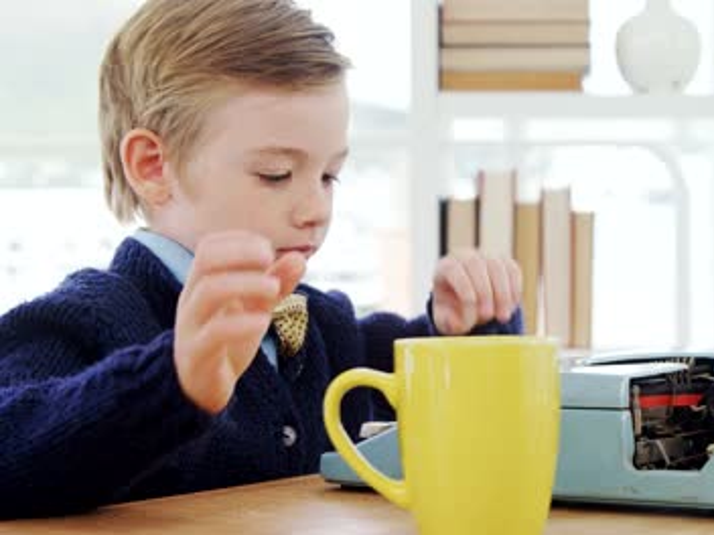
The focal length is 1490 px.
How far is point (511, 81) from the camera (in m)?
2.63
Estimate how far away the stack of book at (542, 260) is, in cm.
269.1
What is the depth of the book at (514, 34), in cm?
263.7
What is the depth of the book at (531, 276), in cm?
269.7
